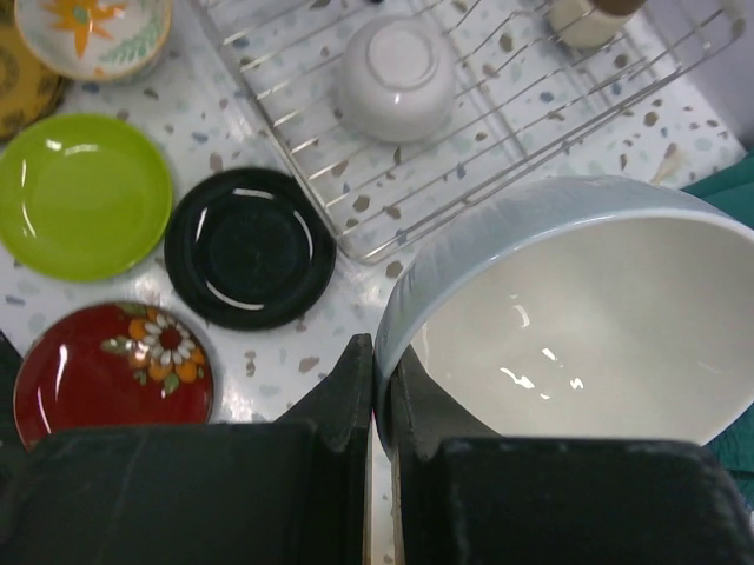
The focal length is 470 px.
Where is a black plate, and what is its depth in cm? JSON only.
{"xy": [250, 250], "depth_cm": 42.7}
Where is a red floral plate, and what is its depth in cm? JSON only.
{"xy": [116, 364], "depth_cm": 40.0}
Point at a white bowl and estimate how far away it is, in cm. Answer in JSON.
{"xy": [396, 88], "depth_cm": 38.7}
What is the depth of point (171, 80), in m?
0.439
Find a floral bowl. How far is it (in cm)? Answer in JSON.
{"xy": [87, 40], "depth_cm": 42.1}
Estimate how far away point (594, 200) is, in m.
0.104
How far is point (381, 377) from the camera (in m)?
0.111
